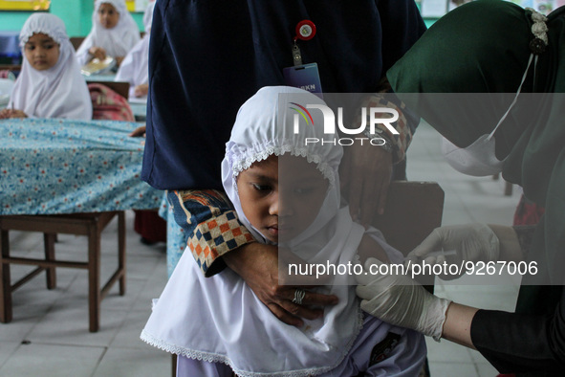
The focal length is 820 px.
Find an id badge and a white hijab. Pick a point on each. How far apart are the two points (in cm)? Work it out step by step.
Id badge: at (304, 77), depth ≈ 128.6 cm
White hijab: at (228, 294), depth ≈ 126.2 cm
Gap in the image plane ≈ 35.7 cm
Depth gap = 128.6 - 126.2 = 2.4 cm
Distance = √(gap in the image plane² + depth gap²) = √(35.7² + 2.4²) = 35.8 cm
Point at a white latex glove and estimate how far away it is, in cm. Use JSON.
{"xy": [401, 301], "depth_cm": 122.2}
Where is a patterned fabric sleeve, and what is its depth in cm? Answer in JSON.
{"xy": [208, 226], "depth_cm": 126.1}
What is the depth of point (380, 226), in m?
1.344
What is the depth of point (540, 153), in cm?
113.6
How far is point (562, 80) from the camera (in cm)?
109.4
